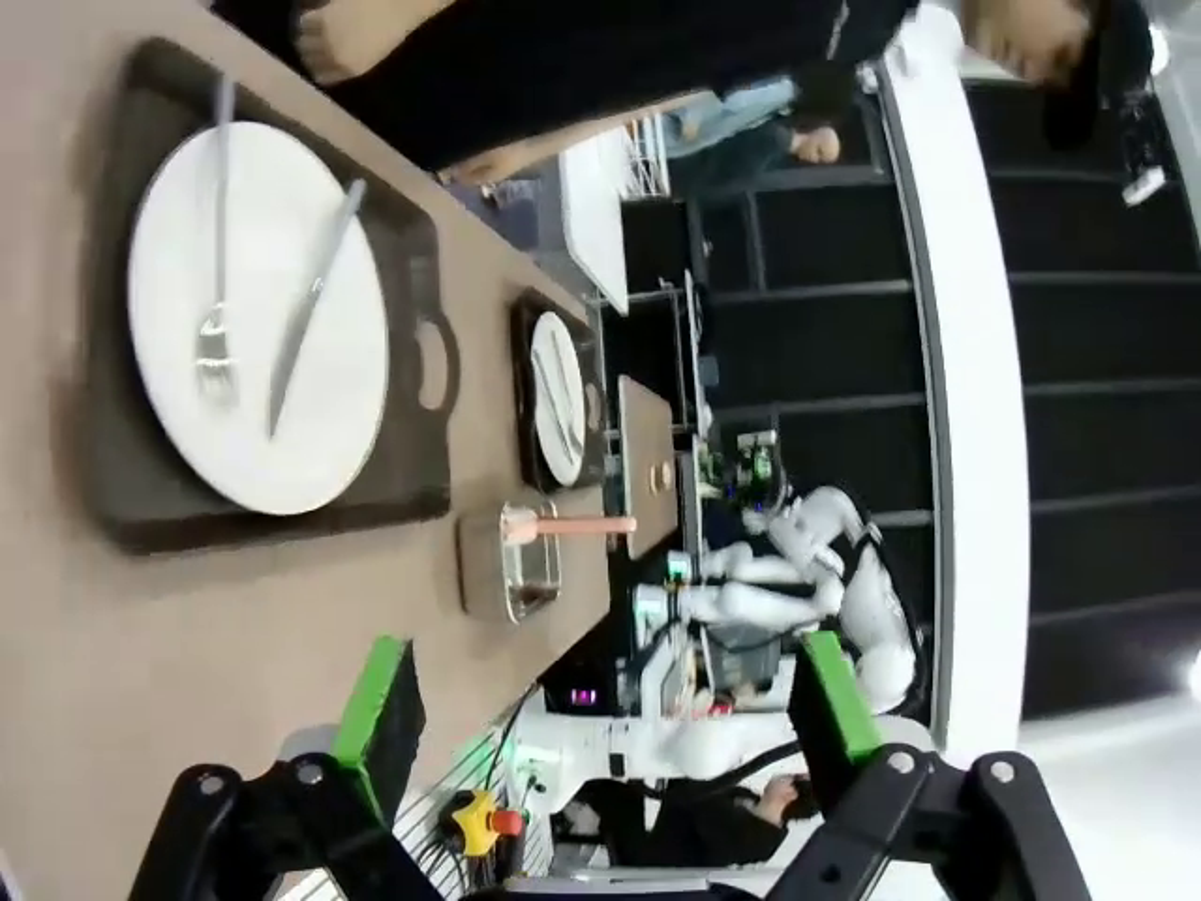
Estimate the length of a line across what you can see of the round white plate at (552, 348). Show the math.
Physical span ~ 25.8 cm
Opposite edges: (554, 313), (564, 484)
Span in pixels = sqrt((564 - 554)**2 + (484 - 313)**2) = 171 px
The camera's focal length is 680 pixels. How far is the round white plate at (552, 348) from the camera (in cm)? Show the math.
Distance from the camera = focal length * physical span / span in pixels = 680 * 25.8 / 171 = 102.6 cm
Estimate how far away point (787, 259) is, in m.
4.010
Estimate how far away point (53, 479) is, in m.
0.246
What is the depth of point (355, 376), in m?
0.490
